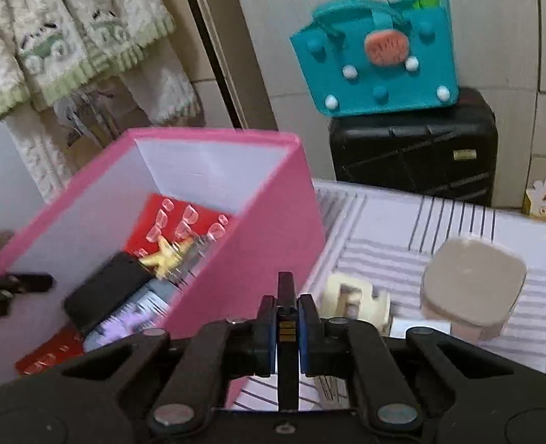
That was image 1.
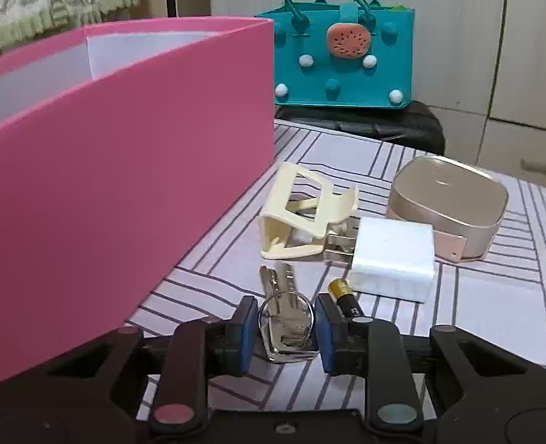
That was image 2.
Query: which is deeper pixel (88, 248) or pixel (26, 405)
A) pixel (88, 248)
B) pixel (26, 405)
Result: A) pixel (88, 248)
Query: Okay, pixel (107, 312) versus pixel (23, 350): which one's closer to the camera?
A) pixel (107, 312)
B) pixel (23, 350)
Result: B) pixel (23, 350)
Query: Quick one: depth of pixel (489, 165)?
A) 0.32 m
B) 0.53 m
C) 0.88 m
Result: C) 0.88 m
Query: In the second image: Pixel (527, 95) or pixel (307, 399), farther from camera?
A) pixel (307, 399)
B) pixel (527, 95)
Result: B) pixel (527, 95)
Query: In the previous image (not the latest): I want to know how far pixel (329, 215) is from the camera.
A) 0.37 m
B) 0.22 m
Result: A) 0.37 m
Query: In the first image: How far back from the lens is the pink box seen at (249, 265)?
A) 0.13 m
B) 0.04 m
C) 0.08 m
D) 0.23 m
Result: D) 0.23 m
